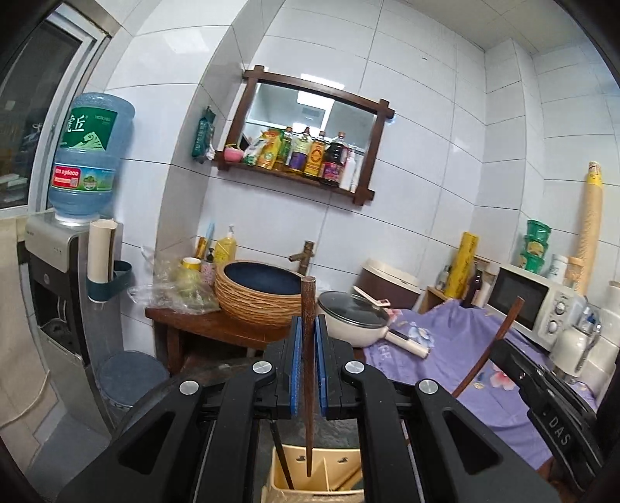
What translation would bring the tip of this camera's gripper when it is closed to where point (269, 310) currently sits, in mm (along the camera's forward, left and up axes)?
(615, 127, -127)

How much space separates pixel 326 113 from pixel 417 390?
1229mm

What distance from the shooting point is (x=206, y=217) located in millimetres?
1071

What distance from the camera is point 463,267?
106.5cm

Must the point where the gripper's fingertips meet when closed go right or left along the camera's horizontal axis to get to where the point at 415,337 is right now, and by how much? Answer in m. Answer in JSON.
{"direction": "right", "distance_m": 0.389}

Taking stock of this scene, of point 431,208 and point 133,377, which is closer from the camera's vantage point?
point 133,377

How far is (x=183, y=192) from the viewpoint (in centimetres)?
79.8

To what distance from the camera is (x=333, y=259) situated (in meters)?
1.183

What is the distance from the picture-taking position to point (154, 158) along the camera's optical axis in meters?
0.618

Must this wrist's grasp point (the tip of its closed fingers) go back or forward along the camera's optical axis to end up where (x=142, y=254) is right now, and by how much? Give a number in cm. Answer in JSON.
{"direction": "forward", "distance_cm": 50.3}

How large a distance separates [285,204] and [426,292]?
940mm

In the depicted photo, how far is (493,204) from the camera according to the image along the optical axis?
1.039 m

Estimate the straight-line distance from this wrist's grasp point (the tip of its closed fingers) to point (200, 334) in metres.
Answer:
0.708

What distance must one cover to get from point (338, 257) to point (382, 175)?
0.478 metres

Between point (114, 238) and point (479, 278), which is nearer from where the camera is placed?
point (114, 238)

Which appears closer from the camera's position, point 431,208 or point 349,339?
point 349,339

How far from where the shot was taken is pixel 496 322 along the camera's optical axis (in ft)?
2.537

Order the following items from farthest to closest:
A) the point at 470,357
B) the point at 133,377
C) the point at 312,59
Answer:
the point at 312,59
the point at 470,357
the point at 133,377

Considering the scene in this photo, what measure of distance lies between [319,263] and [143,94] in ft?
3.628

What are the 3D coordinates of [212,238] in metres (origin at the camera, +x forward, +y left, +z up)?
(1.092, 0.472, 0.107)

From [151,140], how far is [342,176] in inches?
31.27

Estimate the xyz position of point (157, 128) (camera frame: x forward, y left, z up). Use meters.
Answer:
(0.592, 0.516, 0.448)

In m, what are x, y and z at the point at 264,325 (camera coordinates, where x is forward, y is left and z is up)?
(0.780, 0.152, -0.220)

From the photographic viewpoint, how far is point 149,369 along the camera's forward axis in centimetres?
68.5

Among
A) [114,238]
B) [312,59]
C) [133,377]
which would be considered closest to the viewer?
[114,238]

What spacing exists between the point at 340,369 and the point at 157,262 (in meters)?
0.828

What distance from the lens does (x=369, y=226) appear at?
3.820 ft
